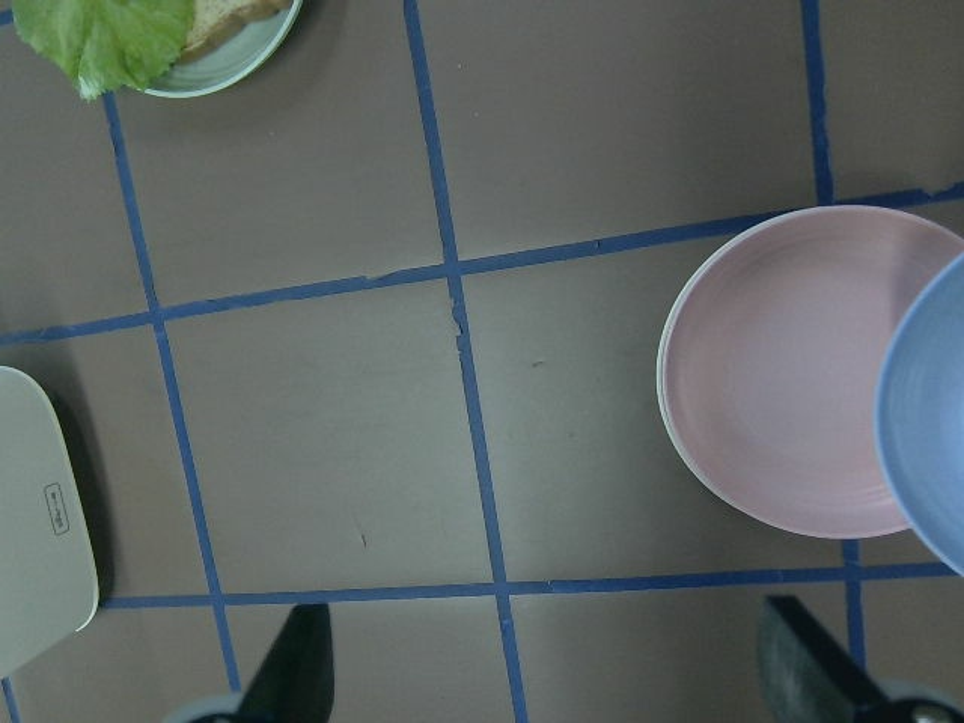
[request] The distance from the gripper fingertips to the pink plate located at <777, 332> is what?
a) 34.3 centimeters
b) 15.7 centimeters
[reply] a
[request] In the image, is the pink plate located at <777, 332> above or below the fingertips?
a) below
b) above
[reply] b
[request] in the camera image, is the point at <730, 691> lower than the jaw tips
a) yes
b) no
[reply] a
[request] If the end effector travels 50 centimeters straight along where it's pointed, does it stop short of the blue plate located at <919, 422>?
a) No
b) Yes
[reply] a
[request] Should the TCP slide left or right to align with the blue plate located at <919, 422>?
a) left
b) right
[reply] b
